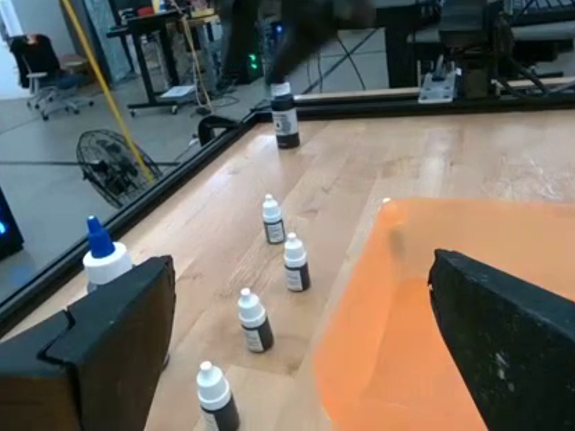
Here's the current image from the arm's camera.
What's the lateral misalignment of the small bottle at column 252, row 313 relative to the jaws? Tell me briefly. Estimate: 15 millimetres left.
How far forward is the small bottle at column 252, row 313, measured from the fingertips along where the gripper points? Answer in a sentence. That'd be 156 millimetres.
vertical offset of the small bottle at column 252, row 313 from the tool axis in the tool frame? Tell me briefly. Target offset 127 millimetres down.
